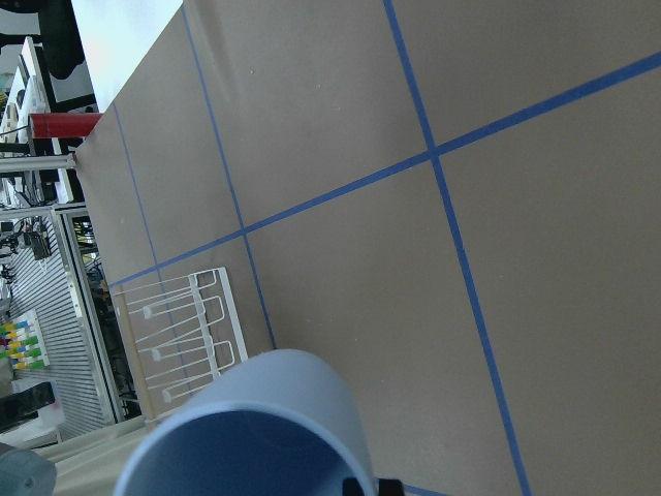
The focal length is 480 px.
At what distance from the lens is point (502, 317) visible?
18.72 inches

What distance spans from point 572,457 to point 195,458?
0.408 metres

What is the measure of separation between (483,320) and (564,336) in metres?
0.080

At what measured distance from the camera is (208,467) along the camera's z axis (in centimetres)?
17.8

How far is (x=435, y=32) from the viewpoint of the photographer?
0.472m

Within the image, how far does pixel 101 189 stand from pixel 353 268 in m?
0.903

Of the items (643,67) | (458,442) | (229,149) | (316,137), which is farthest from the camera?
(229,149)

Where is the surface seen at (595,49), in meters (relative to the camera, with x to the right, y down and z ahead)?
(0.206, -0.154, 0.370)

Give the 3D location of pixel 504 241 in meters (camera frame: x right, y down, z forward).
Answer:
(0.168, -0.005, 0.460)

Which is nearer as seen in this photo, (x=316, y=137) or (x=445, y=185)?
(x=445, y=185)

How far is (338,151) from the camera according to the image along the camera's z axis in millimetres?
599

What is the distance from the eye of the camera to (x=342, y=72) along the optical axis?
1.869ft

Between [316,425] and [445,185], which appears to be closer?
[316,425]

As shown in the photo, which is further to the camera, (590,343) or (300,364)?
(590,343)

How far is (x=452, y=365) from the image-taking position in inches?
20.85

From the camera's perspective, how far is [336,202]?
61.8 cm

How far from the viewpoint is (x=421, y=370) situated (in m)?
0.563

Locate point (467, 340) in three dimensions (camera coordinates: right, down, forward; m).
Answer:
(0.146, 0.101, 0.510)

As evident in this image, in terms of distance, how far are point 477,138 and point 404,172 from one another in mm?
95

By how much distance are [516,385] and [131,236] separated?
0.962m

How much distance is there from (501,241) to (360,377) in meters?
0.286

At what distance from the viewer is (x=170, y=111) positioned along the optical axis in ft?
2.907

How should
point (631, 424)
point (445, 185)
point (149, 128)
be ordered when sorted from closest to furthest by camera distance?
point (631, 424)
point (445, 185)
point (149, 128)
